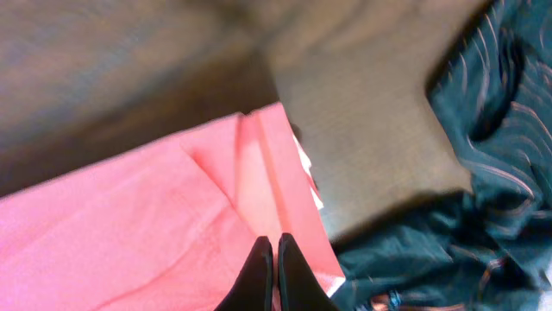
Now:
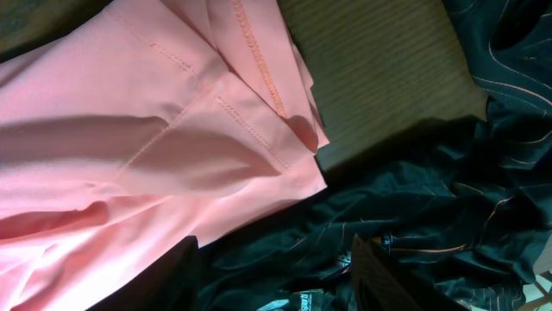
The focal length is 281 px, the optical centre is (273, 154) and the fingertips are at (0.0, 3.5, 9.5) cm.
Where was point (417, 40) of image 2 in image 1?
[411, 130]
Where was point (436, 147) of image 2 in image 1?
[432, 214]
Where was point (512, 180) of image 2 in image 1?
[499, 245]
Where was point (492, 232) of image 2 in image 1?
[486, 292]
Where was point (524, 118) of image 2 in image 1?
[501, 192]
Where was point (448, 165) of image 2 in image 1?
[443, 230]
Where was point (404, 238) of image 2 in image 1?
[409, 297]
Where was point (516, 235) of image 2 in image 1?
[509, 295]
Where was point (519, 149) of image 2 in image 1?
[501, 218]
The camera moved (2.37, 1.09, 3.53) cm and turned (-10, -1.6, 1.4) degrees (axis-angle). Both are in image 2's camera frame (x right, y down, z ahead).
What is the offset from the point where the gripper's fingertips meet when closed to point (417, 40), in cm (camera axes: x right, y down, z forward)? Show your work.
Match in image 1: (411, 130)
Lens distortion: small
With the camera's turn undone = (411, 130) rotated by (10, 1.6, -1.4) degrees = (424, 75)
Shift in y = 75 - 40 = 35 px
Pixels from centre = 75 - 154 = -79 px
Depth = (focal length * move down - pixels from centre * move ahead) / shift = (281 * 1.09 - (-79) * 3.53) / 35 = (306.29 - (-278.87)) / 35 = 585.16 / 35 = 16.7 cm
Right of the camera = (x - centre x) * depth / focal length = (417 - 273) * 16.7 / 281 = 8.6 cm
Down from the camera = (y - centre y) * depth / focal length = (40 - 154) * 16.7 / 281 = -6.8 cm
Offset = (right, down, depth) - fingertips = (8.6, -6.8, 16.7) - (0.0, 3.5, 9.5) = (8.6, -10.3, 7.2) cm
Would closing now pinch that exact spot? no
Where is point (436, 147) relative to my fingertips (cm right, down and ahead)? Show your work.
Match in image 1: (432, 214)
Lens distortion: small
With the camera's turn undone = (432, 214) rotated by (10, 1.6, -1.4) degrees = (440, 161)
Shift in y = 161 - 147 = 14 px
Pixels from centre = 161 - 154 = 7 px
Depth = (focal length * move down - pixels from centre * move ahead) / shift = (281 * 1.09 - 7 * 3.53) / 14 = (306.29 - 24.71) / 14 = 281.58 / 14 = 20.1 cm
Right of the camera = (x - centre x) * depth / focal length = (436 - 273) * 20.1 / 281 = 11.7 cm
Down from the camera = (y - centre y) * depth / focal length = (147 - 154) * 20.1 / 281 = -0.5 cm
Offset = (right, down, depth) - fingertips = (11.7, -0.5, 20.1) - (0.0, 3.5, 9.5) = (11.7, -4.0, 10.6) cm
Would closing now pinch that exact spot? no
